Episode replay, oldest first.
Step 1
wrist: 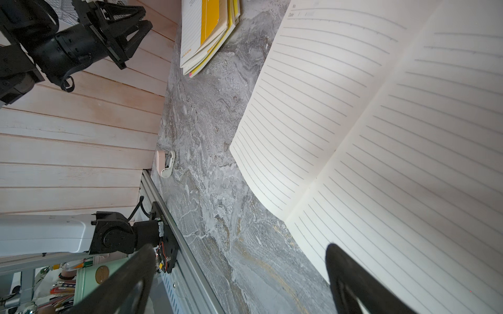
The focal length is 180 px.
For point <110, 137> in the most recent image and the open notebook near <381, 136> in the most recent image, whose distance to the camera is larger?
Point <110, 137> in the most recent image.
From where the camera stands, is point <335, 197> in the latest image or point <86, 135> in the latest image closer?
Point <335, 197> in the latest image.
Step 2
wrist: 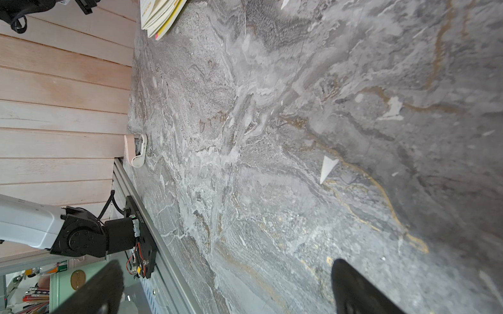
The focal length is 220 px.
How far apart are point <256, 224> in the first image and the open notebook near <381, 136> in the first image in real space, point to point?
15.8 cm.
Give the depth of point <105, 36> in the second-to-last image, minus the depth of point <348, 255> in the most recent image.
16.1 cm.
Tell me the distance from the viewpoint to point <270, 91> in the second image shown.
19.3 cm.
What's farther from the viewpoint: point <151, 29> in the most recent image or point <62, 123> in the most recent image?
Point <62, 123> in the most recent image.
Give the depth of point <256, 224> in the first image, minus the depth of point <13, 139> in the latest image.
-25.3 cm.
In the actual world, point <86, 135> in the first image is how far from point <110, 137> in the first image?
6.2 cm.
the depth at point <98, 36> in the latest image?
51.9 cm.
